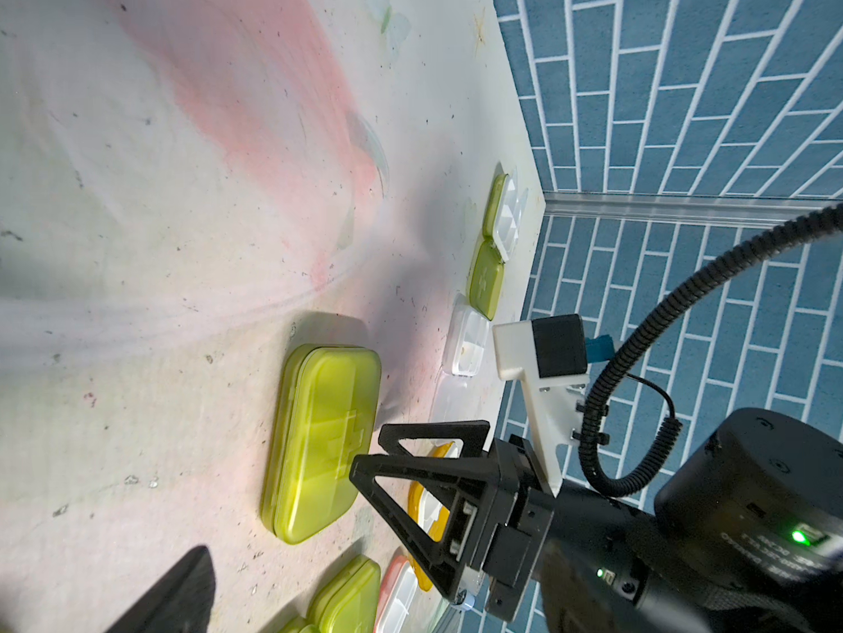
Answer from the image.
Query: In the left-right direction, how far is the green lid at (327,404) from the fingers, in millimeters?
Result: Just about 26 millimeters left.
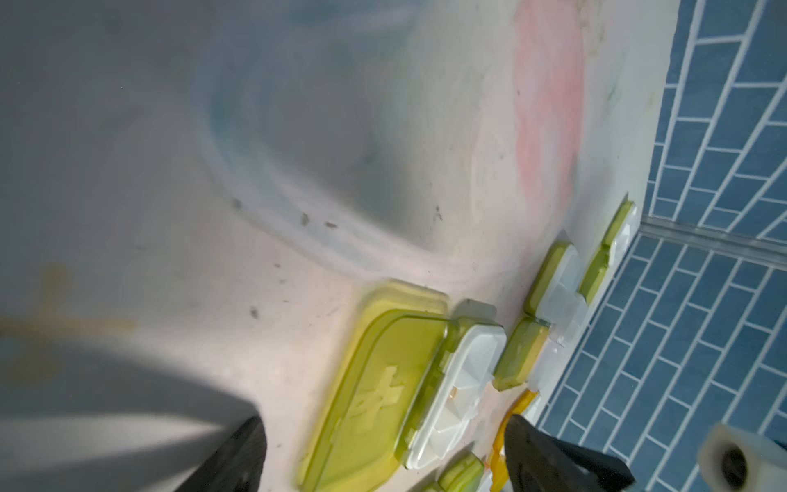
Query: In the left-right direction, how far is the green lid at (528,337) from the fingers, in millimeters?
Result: Just about 142 millimeters right.
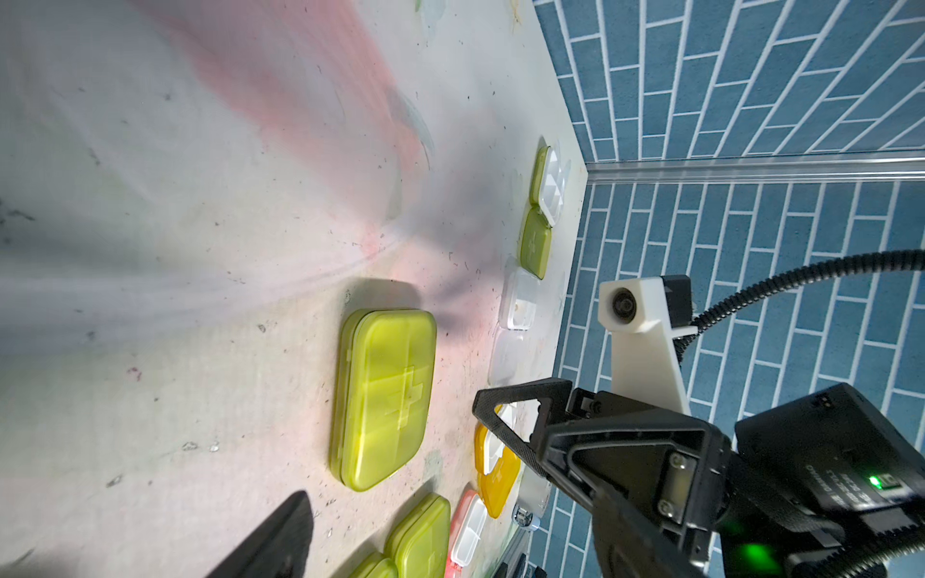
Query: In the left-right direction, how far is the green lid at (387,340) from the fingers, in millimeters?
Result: Just about 37 millimeters left.
